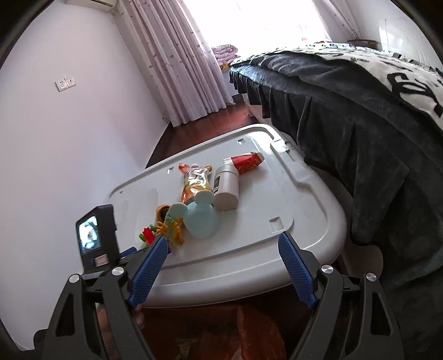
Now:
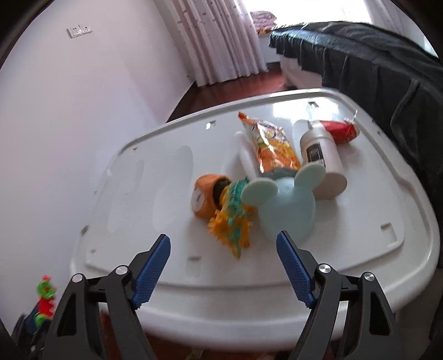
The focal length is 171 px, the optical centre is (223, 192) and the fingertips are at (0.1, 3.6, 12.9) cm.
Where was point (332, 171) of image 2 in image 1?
[222, 192]
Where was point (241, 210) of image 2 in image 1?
[173, 221]
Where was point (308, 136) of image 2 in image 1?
[216, 172]
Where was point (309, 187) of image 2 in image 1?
[207, 204]
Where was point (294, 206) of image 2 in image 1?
[197, 216]
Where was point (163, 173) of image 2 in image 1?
[140, 208]
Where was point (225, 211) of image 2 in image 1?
[164, 222]
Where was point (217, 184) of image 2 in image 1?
[162, 210]
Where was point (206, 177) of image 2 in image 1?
[159, 206]
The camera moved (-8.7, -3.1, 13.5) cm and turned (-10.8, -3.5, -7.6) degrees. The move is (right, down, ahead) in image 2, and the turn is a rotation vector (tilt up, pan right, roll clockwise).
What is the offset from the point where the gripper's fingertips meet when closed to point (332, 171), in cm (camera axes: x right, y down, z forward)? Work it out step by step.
Same point in image 1: (222, 192)
Lens distortion: too large to triangulate
Depth: about 14.0 cm
Right of the camera: about 10.7 cm
Down from the camera: about -2.1 cm
Offset = (right, down, depth) - fingertips = (10.7, -2.1, 14.0) - (0.1, 3.6, 12.9) = (10.6, -5.7, 1.1) cm
Between the fingers? no
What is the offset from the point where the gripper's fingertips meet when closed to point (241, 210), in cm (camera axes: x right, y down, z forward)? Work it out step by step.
Same point in image 1: (173, 221)
Lens distortion: too large to triangulate
Depth: about 14.5 cm
Right of the camera = (x - centre x) * depth / focal length = (241 - 223) * 14.5 / 171 = 1.5 cm
Down from the camera = (y - centre y) * depth / focal length = (210 - 192) * 14.5 / 171 = 1.5 cm
Offset = (right, down, depth) - fingertips = (1.5, 1.5, 14.5) - (0.1, 3.6, 12.9) = (1.4, -2.1, 1.6) cm
Between the fingers? no
